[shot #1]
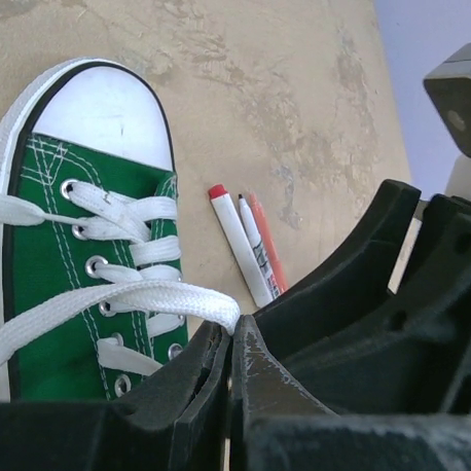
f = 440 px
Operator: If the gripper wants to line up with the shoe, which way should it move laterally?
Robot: left
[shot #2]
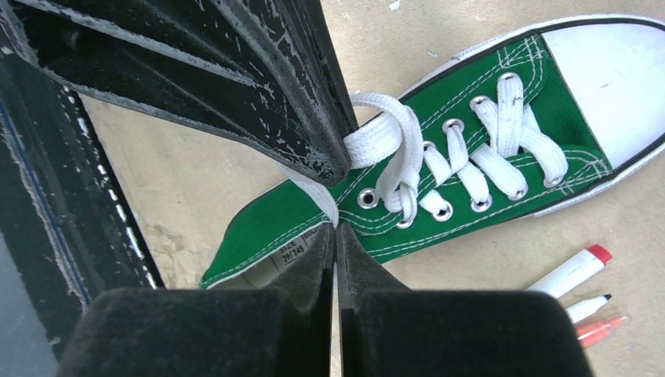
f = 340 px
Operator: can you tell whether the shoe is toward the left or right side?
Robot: right
